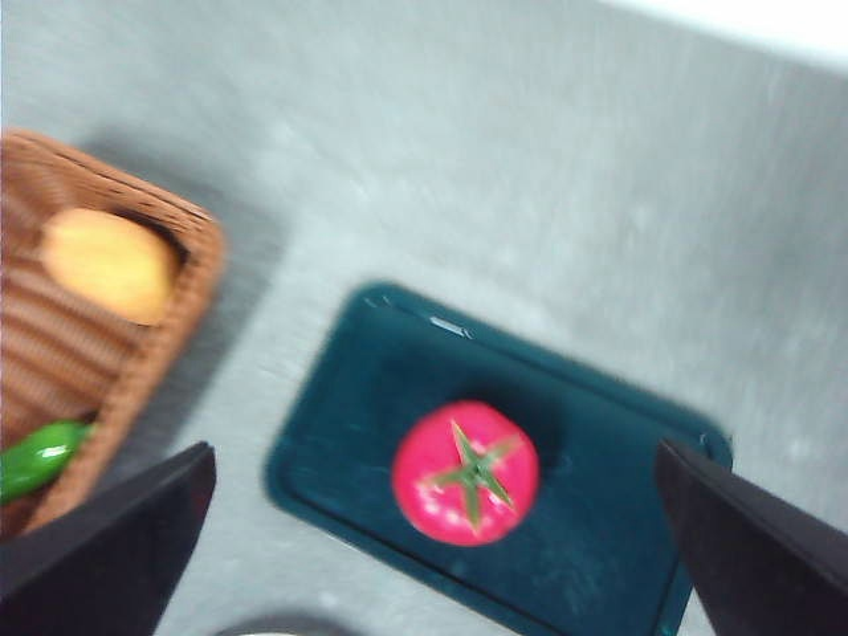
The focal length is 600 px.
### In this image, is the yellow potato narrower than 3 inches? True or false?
true

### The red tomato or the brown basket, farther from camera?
the brown basket

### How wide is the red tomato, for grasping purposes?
3.0 inches

